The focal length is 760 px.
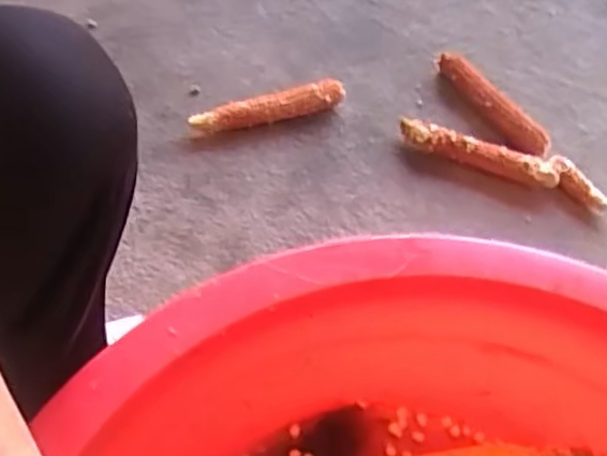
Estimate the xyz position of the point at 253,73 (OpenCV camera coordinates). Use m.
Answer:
(-0.060, -0.183, 0.894)

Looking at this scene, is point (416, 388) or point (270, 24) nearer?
point (416, 388)

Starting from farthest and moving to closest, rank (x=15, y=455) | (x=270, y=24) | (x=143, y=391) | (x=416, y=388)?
(x=270, y=24) > (x=416, y=388) > (x=143, y=391) > (x=15, y=455)

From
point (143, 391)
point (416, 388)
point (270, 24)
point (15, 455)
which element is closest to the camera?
point (15, 455)

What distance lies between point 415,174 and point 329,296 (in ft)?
1.05

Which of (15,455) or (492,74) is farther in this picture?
(492,74)

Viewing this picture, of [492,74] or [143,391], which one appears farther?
[492,74]

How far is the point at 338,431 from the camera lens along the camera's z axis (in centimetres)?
67.9

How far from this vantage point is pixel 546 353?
2.148ft

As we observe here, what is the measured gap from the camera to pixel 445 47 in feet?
3.20

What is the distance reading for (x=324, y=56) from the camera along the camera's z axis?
927 millimetres

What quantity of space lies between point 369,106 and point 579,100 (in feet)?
0.85

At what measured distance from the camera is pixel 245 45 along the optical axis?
0.92 m

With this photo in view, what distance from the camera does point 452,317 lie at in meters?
0.63

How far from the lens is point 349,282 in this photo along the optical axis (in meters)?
0.58

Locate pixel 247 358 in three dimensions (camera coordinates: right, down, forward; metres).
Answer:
(-0.045, 0.101, 0.600)

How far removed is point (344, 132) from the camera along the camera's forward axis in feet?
2.83

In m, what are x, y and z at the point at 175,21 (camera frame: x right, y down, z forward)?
(-0.156, -0.250, 0.904)

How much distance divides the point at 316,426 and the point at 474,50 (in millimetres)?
536

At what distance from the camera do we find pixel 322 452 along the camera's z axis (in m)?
0.67

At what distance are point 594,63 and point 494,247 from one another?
492mm

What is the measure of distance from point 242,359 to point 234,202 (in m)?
0.24

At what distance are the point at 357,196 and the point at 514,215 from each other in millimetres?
175
